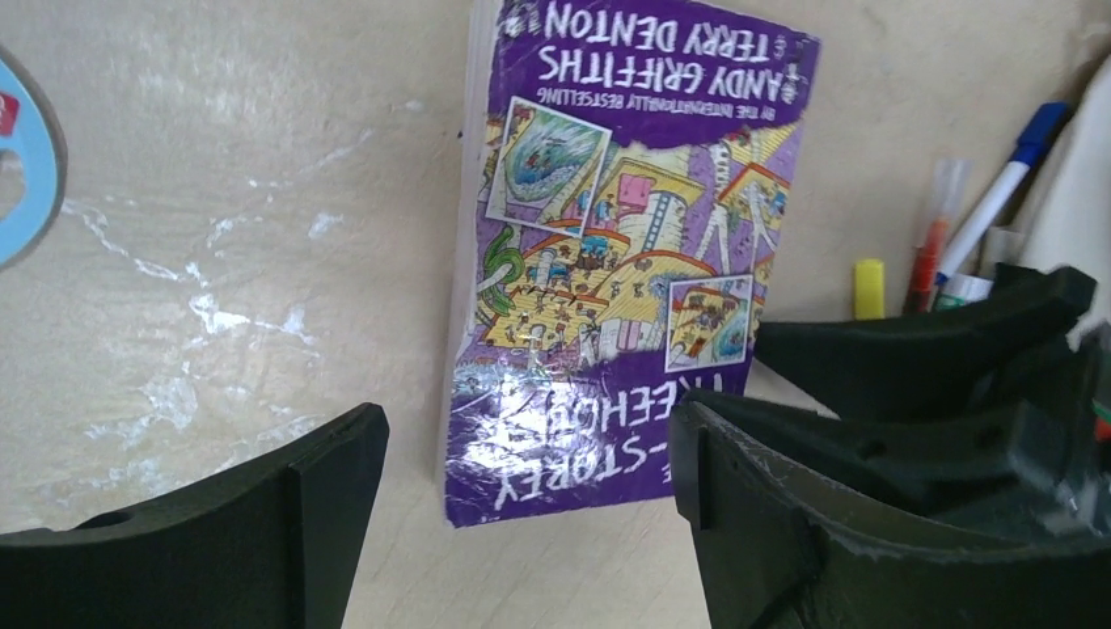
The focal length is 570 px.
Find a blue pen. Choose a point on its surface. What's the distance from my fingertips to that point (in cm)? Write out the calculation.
Where the fingertips would meet: pixel (534, 415), depth ≈ 14.8 cm
Blue pen: pixel (1035, 140), depth ≈ 27.8 cm
Forward = object depth - fingertip depth = 27.8 - 14.8 = 13.0 cm
Right of the fingertips ≈ 24.3 cm
Down from the fingertips ≈ -11.4 cm
Distance = √(forward² + right² + down²) = √(13.0² + 24.3² + (-11.4)²) = 29.8 cm
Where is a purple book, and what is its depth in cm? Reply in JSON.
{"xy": [634, 130], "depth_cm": 19.4}
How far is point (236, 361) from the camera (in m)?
0.200
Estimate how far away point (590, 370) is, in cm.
21.9
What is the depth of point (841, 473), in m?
0.179
